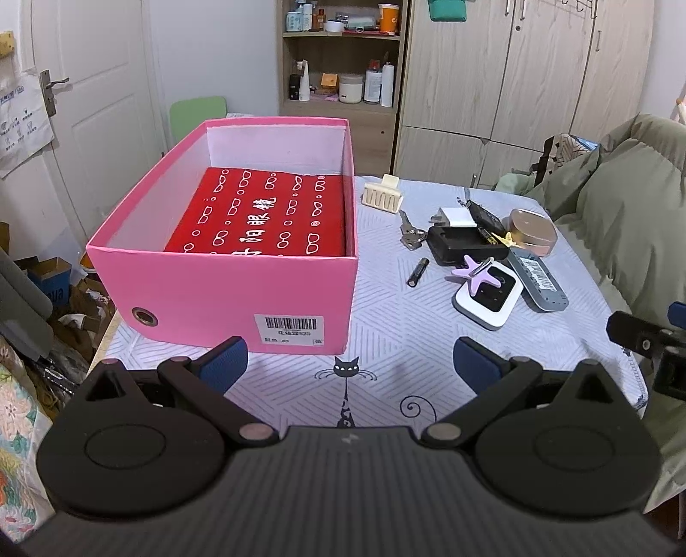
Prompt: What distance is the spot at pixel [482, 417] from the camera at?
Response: 62 mm

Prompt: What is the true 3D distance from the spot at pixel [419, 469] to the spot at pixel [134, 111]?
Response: 1892 mm

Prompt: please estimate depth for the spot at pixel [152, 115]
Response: 1449 mm

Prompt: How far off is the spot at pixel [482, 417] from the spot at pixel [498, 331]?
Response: 262 mm

